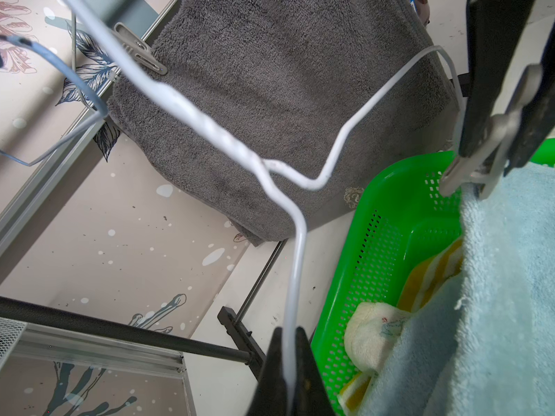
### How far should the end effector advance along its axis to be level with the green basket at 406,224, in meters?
Roughly 0.230 meters ahead of the tips.

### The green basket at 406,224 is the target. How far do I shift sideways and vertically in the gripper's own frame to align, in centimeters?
Shift 17.3 centimeters right and 9.2 centimeters down.

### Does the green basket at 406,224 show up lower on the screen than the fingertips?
No.

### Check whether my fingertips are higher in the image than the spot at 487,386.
Yes.

